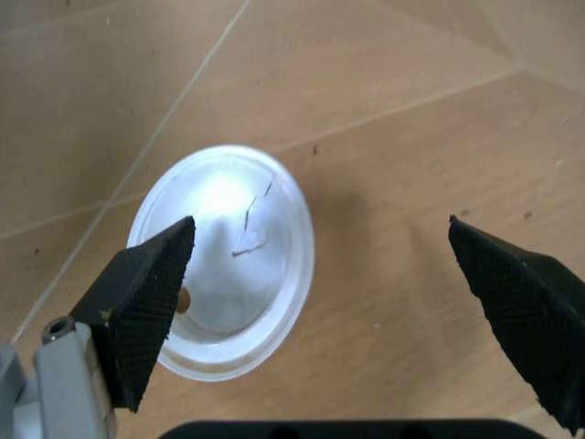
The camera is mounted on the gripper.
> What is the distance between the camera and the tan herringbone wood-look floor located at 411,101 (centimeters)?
approximately 18.3 centimeters
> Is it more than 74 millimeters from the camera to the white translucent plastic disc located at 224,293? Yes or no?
yes
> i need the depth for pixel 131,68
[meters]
approximately 0.203 meters
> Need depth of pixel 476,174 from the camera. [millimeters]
approximately 165 millimeters
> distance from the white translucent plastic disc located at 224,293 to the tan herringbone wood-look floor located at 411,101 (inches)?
approximately 5.6 inches
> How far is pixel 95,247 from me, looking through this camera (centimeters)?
approximately 16.1 centimeters
